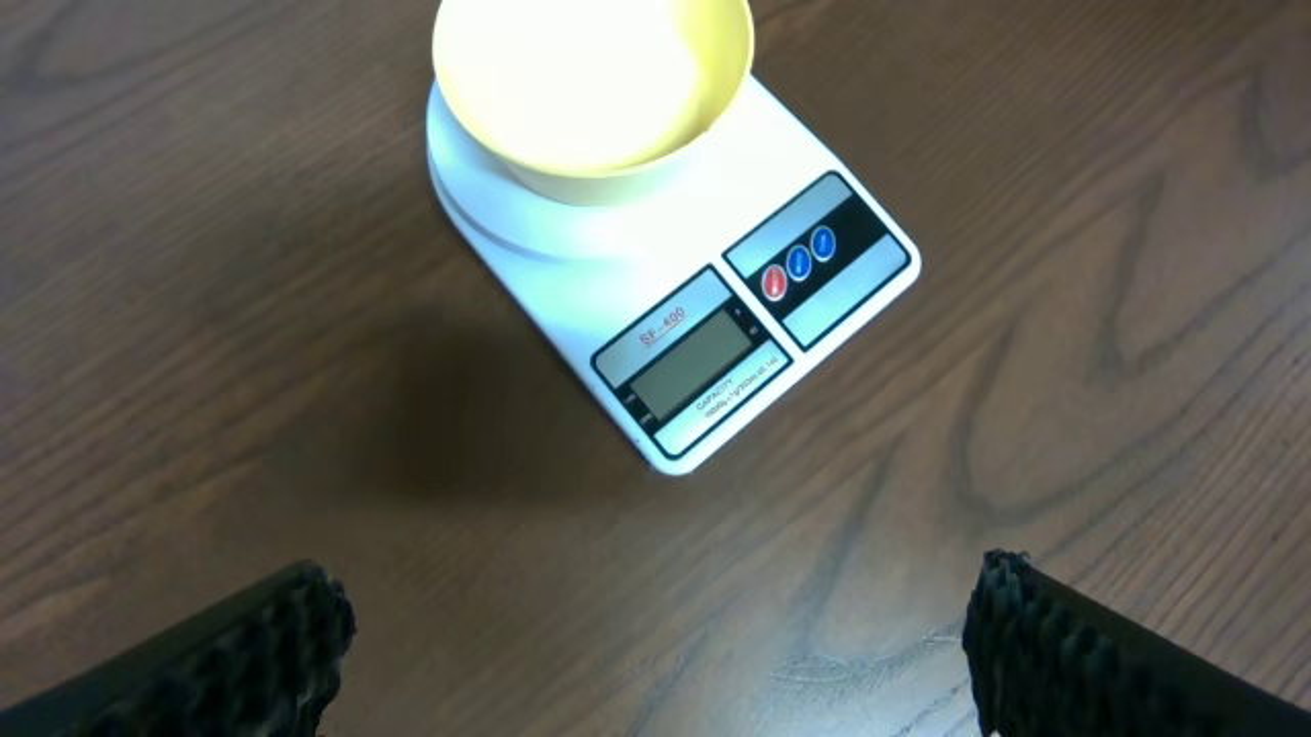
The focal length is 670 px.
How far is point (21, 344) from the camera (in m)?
0.30
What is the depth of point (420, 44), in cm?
34.4
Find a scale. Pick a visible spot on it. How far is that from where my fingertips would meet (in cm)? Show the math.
Where the fingertips would meet: at (653, 604), depth: about 9.5 cm
Scale: at (699, 287), depth: about 28.4 cm
Ahead = object depth - fingertip depth = 28.4 - 9.5 = 18.9 cm
Right of the fingertips: about 1.8 cm
Down from the fingertips: about -6.8 cm
Total distance = sqrt(ahead^2 + right^2 + down^2) = sqrt(18.9^2 + 1.8^2 + (-6.8)^2) = 20.2 cm
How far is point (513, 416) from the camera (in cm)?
29.0
